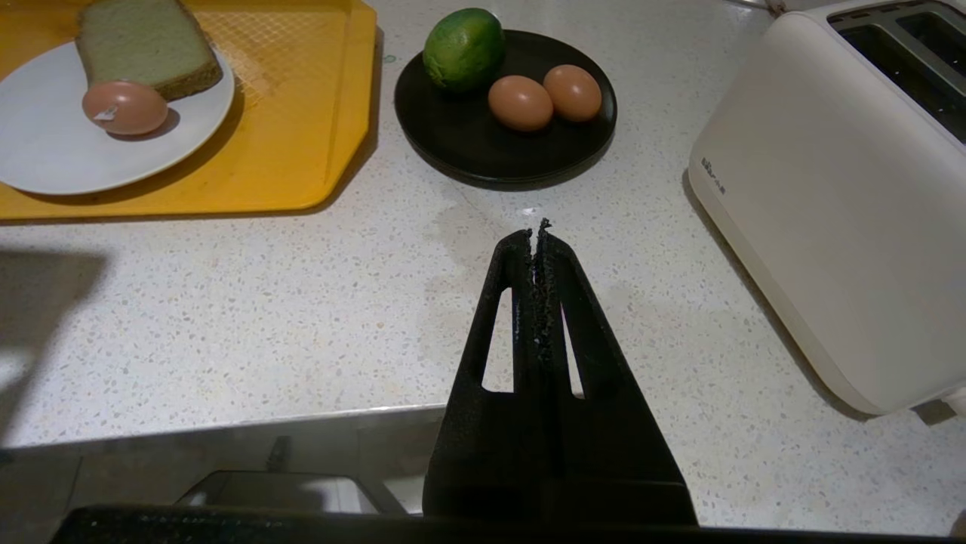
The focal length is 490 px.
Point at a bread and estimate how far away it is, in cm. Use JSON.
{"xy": [142, 42], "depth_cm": 43.3}
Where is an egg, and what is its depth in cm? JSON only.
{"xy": [521, 106], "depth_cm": 41.1}
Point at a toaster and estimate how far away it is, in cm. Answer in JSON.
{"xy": [826, 168], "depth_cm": 28.1}
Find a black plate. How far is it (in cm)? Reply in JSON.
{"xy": [494, 157], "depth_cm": 42.1}
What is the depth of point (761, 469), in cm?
31.2
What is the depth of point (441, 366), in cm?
33.4
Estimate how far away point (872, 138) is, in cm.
25.2
